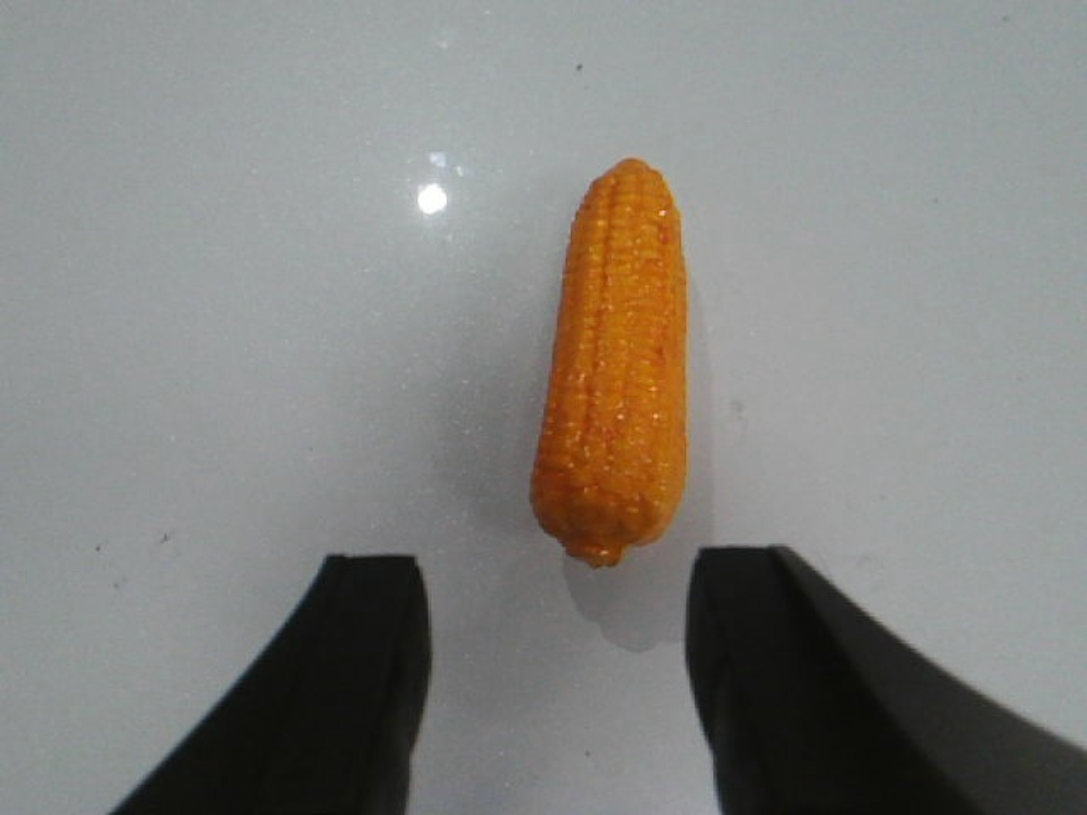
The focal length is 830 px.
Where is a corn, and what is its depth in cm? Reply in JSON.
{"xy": [608, 471], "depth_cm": 23.4}
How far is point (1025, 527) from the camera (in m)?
0.27
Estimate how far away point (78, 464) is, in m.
0.30
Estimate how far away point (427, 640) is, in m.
0.11
